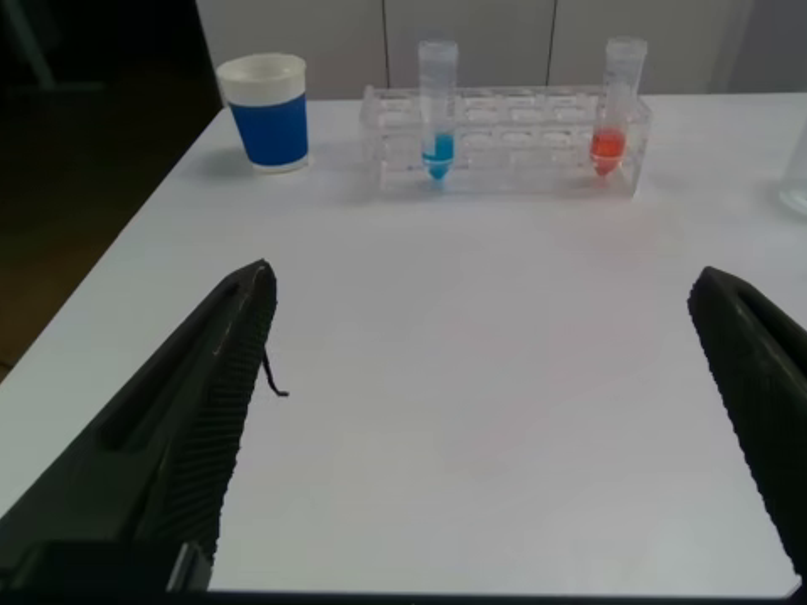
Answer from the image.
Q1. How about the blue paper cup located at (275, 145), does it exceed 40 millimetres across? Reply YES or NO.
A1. YES

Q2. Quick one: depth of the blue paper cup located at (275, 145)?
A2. 50 centimetres

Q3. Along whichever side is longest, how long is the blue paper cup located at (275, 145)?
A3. 11 centimetres

